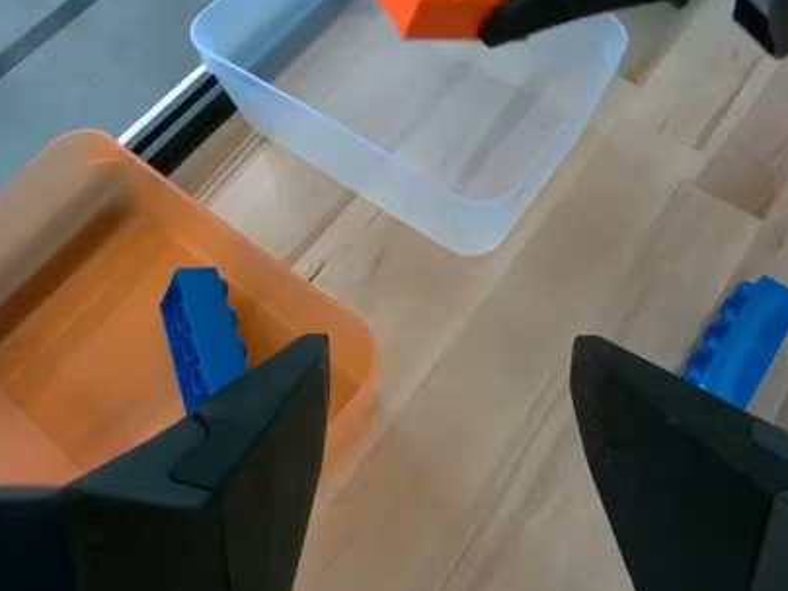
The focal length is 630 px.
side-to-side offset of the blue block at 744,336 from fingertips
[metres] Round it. 0.13 meters right
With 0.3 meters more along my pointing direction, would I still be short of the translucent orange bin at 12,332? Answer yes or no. No
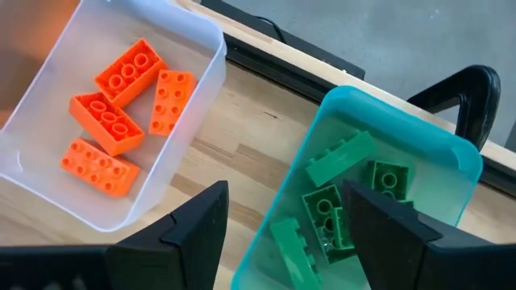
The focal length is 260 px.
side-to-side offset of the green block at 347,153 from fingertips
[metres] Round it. 0.06 meters right
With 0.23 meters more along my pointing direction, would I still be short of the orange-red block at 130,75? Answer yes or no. No
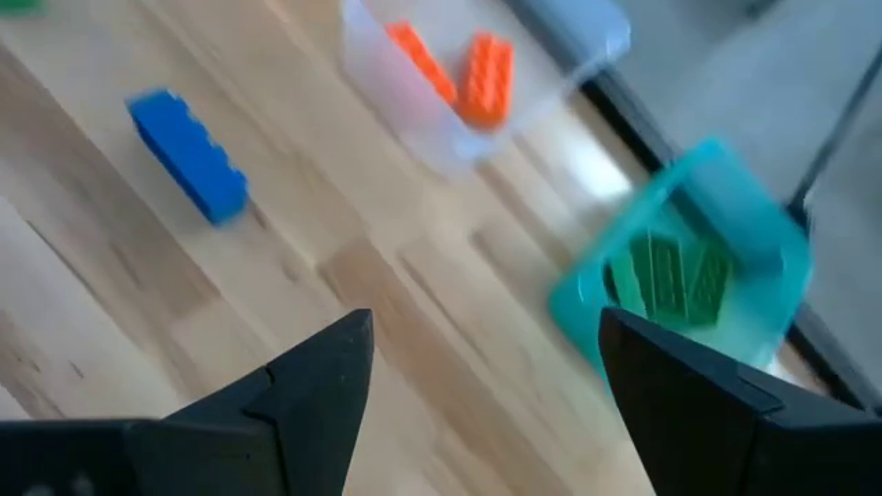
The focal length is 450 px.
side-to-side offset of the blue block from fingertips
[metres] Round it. 0.14 meters left
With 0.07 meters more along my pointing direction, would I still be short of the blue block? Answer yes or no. Yes
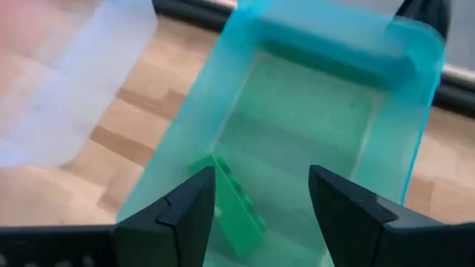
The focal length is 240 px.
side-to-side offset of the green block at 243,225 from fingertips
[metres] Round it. 0.01 meters left
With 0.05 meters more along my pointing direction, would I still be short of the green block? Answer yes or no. No
